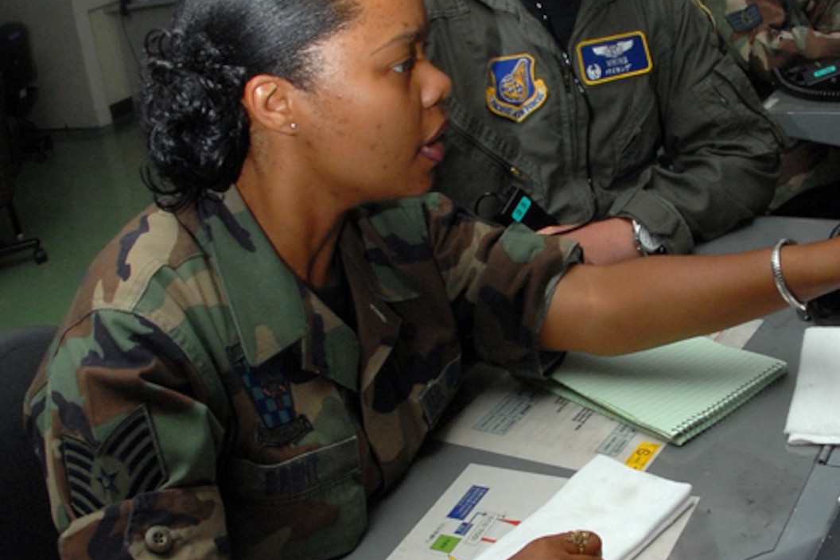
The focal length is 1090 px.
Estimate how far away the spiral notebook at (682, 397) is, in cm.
129.5
